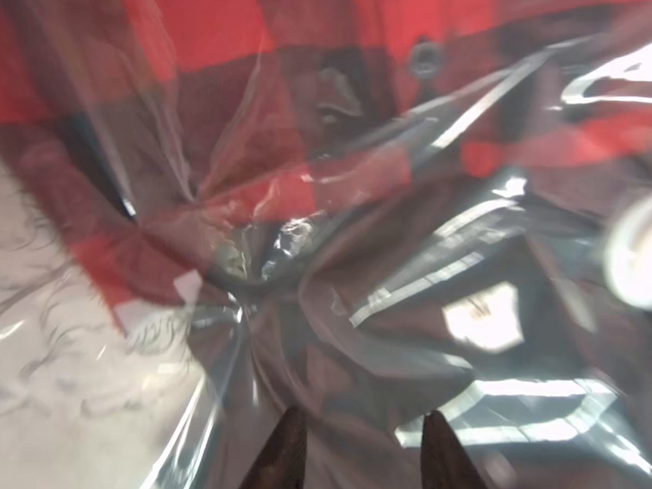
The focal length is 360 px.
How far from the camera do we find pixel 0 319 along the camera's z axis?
0.556 feet

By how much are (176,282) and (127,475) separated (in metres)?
0.080

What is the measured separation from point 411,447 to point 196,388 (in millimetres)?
103

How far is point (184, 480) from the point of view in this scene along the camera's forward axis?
6.97 inches

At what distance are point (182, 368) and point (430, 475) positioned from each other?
5.02 inches

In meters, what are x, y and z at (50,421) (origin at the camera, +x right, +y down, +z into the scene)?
(-0.113, 0.069, 0.172)

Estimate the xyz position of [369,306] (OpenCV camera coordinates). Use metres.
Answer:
(0.022, 0.027, 0.176)

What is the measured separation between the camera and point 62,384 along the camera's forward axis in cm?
17.2

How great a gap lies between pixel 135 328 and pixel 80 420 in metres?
0.041

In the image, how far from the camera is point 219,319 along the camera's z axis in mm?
176

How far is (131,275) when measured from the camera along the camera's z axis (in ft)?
0.565

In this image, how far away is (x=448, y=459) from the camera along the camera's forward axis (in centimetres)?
7.4

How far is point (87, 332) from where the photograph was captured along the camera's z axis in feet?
0.564

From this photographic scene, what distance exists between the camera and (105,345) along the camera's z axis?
6.80 inches

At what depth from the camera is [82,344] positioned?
0.172 meters

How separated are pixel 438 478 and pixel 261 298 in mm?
116

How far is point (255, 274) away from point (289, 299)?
0.019 metres

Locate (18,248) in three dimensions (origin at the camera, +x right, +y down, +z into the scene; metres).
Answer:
(-0.126, 0.001, 0.169)
